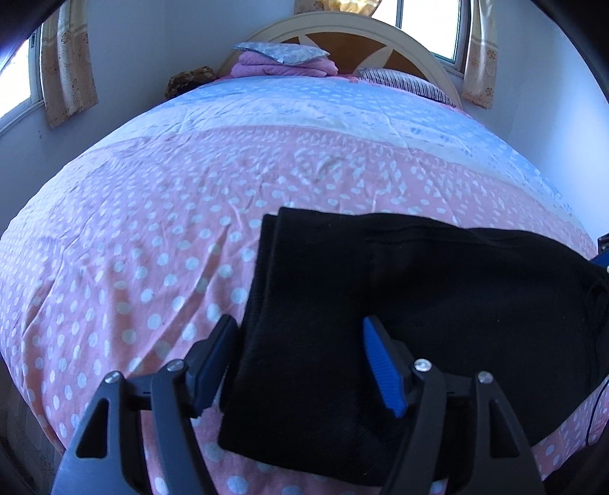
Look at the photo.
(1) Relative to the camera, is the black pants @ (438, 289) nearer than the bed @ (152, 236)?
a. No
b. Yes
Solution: b
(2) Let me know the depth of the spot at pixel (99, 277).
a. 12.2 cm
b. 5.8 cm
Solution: a
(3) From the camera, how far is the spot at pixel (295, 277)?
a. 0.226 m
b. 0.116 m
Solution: b
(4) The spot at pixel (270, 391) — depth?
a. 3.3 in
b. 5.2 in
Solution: a
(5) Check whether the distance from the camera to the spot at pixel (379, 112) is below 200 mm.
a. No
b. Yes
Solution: a
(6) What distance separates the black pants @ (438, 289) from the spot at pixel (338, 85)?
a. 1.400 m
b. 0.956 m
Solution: b
